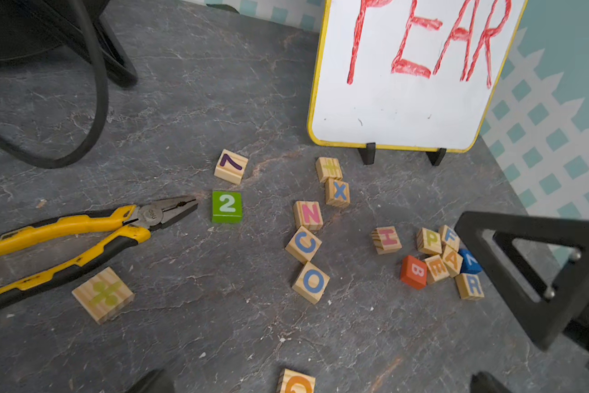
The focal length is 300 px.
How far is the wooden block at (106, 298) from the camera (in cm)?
23.0
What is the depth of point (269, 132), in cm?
41.1
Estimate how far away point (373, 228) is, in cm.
40.5
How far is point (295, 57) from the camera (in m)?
0.518
